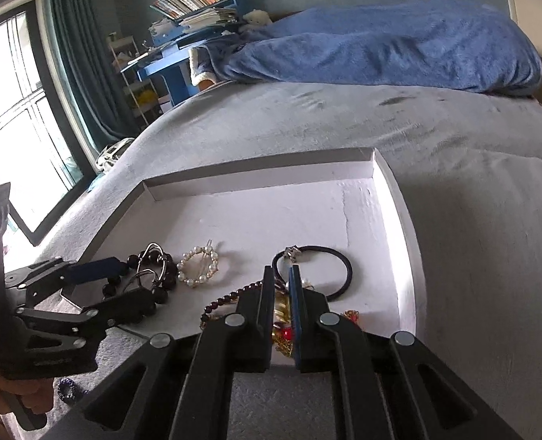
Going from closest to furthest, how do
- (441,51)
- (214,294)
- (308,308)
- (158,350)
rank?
(158,350), (308,308), (214,294), (441,51)

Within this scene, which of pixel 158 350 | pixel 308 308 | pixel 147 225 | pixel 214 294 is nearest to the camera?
pixel 158 350

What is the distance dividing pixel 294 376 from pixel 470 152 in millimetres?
342

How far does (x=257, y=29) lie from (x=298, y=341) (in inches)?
52.14

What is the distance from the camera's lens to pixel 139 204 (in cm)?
28.2

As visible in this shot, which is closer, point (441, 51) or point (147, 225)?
point (147, 225)

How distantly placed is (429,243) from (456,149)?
19.4 centimetres

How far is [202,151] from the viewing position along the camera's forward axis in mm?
404

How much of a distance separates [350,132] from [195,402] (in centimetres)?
36.9

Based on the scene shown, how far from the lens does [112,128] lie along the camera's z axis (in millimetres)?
1503

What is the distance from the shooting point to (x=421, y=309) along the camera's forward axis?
95 mm

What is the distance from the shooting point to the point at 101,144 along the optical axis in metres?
1.463

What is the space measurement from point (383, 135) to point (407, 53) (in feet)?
1.809

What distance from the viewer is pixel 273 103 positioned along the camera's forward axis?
53.4 cm

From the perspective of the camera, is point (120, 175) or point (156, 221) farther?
point (120, 175)

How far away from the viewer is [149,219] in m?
0.276

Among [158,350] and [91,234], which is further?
[91,234]

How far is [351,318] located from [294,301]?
58 millimetres

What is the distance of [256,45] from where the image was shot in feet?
2.481

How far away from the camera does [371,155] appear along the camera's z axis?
0.210 metres

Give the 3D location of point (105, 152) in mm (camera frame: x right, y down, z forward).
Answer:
(-1244, -496, 1429)

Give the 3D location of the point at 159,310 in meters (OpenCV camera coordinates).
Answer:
(-0.092, 0.075, 0.171)

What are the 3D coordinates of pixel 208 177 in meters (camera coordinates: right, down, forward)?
(-0.072, -0.049, 0.266)
